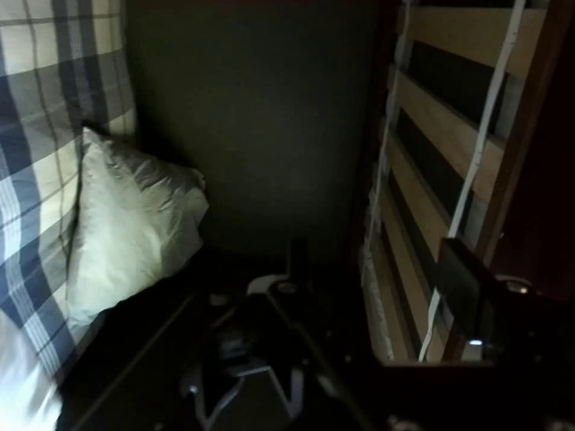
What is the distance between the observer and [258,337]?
0.116 meters

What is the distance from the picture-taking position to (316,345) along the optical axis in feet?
0.303

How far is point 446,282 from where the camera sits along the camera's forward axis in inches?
6.19

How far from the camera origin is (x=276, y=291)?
0.124 m

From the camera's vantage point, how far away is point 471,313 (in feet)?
0.441

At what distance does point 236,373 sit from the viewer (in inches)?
4.65

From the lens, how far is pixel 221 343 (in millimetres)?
106

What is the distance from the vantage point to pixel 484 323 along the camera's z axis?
0.127m

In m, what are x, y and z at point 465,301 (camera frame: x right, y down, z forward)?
(0.057, 0.028, 0.139)

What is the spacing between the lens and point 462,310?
5.57 inches
